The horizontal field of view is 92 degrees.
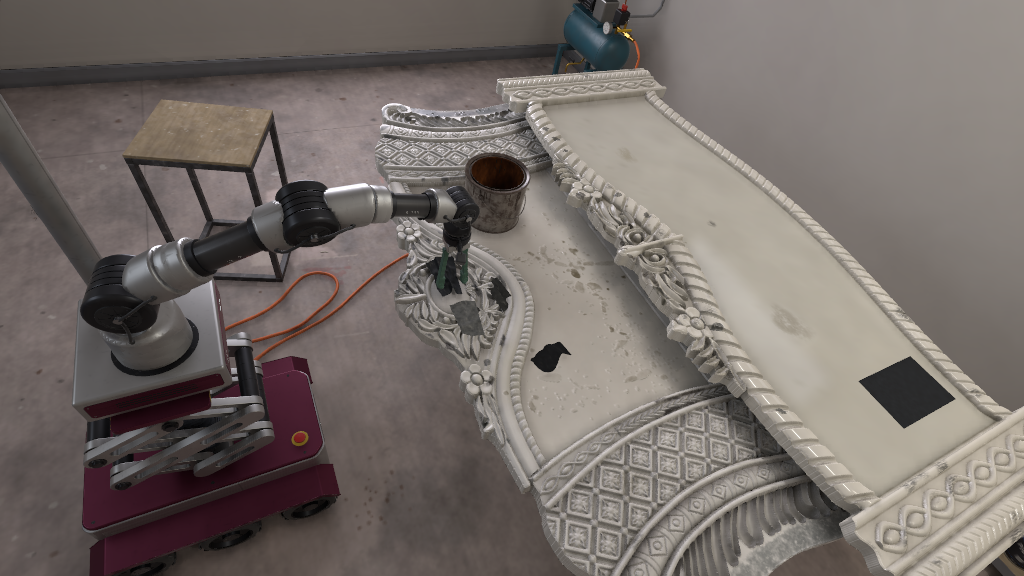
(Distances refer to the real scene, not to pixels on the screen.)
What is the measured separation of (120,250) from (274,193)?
2.309ft

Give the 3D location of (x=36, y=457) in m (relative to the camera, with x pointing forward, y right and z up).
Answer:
(1.620, -1.539, -0.549)

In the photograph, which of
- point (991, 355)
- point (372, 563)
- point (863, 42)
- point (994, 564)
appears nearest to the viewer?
point (372, 563)

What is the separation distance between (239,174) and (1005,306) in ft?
11.450

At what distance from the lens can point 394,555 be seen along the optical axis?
5.256ft

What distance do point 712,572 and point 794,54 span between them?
2.454 metres

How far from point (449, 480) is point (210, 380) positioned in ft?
3.047

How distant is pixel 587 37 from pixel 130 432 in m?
3.140

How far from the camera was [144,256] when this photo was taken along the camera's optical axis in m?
0.941

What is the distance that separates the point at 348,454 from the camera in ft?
5.855

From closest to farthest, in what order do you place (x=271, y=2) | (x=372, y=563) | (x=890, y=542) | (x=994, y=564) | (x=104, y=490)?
(x=890, y=542) < (x=104, y=490) < (x=372, y=563) < (x=994, y=564) < (x=271, y=2)

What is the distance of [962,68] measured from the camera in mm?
1904

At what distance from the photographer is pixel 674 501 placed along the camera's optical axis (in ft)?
3.564

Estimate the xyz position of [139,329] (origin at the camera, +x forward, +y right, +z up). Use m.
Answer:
(1.001, -0.745, -0.083)

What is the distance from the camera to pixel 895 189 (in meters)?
2.202

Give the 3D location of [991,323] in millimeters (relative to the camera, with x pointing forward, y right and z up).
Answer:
(2005, 1921, -142)

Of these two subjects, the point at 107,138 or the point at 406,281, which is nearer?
the point at 406,281

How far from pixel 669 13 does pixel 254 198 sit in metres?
2.668

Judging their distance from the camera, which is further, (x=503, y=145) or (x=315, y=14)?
(x=315, y=14)

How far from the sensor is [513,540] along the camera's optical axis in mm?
1687

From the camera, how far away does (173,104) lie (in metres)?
1.904

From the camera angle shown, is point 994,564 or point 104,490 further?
point 994,564

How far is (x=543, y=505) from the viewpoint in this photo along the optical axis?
1.052 m
